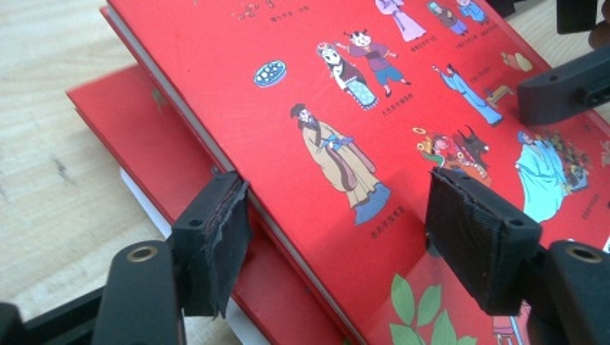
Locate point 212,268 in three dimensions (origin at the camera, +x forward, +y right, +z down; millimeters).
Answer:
(65, -19, 20)

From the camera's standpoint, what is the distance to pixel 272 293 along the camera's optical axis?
0.358ft

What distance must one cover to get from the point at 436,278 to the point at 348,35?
0.301ft

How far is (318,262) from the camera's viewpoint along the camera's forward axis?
0.081 meters

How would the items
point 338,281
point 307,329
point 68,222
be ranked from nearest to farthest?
point 338,281 < point 307,329 < point 68,222

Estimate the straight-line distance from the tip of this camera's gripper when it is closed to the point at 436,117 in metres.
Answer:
0.049

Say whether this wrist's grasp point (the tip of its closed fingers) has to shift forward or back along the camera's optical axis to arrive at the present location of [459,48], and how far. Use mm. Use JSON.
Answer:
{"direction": "forward", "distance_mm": 32}

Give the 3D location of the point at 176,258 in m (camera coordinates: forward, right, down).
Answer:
(0.063, -0.026, 0.017)

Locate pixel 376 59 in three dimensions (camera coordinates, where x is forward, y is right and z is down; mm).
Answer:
(120, 27, -43)

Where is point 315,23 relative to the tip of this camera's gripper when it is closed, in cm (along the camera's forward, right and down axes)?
(0.3, -0.6, -6.3)

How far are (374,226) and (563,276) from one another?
0.044 meters

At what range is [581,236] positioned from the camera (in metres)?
0.114

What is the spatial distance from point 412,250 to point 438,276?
11mm

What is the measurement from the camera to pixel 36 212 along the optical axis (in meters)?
0.126

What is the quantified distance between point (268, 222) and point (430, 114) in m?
0.073

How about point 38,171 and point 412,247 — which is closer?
point 412,247

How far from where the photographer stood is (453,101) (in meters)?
0.125

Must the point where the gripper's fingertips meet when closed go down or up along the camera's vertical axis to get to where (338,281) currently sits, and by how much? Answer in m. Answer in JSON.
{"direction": "down", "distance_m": 0.021}

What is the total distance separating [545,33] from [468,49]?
0.851 ft

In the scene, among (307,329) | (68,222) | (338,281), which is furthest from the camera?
(68,222)

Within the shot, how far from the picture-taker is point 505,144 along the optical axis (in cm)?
12.4

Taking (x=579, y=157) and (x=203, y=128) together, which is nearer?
(x=203, y=128)

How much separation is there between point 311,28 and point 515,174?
94 millimetres

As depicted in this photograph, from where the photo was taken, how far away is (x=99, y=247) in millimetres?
124

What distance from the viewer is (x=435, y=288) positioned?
0.088 meters

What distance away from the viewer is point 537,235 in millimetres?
60

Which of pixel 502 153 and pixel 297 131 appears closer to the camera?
pixel 297 131
